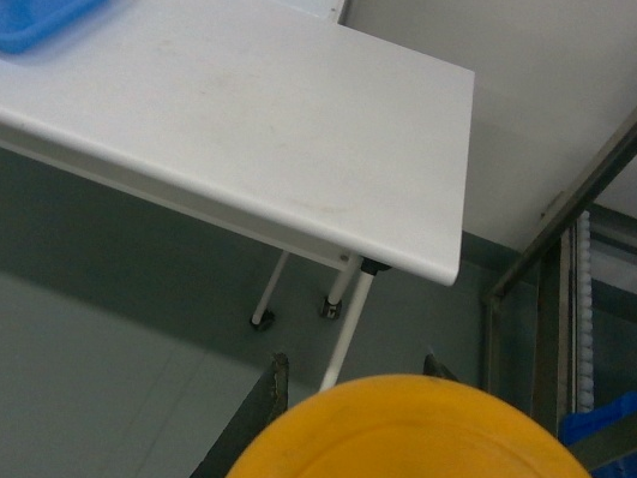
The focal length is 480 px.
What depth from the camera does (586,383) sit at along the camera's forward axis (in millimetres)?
1005

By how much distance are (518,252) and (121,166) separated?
1.265 m

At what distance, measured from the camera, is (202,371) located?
1116 millimetres

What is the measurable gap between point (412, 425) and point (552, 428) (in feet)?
3.386

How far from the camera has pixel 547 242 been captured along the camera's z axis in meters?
1.212

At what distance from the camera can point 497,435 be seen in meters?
0.069

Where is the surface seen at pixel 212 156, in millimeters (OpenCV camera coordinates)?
(-117, -90, 537)

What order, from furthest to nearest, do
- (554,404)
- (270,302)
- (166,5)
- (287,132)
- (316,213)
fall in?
(270,302) → (554,404) → (166,5) → (287,132) → (316,213)

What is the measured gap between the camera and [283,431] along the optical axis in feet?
0.232

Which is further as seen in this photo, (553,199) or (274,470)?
(553,199)

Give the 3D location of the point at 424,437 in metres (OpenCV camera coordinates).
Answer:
(0.015, 0.029, 0.069)

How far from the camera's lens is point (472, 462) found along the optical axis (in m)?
0.066

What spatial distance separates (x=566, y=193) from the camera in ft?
3.768

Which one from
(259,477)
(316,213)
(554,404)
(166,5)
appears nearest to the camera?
(259,477)

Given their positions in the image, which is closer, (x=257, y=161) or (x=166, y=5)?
(x=257, y=161)

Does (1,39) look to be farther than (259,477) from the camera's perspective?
Yes

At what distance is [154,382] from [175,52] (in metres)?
0.733

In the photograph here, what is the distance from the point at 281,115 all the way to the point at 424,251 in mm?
254

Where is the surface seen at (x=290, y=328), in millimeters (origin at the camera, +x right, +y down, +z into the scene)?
(-73, 235, 1249)

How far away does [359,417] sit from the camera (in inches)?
2.82

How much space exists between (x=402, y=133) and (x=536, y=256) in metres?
0.767

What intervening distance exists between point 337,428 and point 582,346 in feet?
3.831

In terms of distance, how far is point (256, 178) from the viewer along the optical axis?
0.529 meters
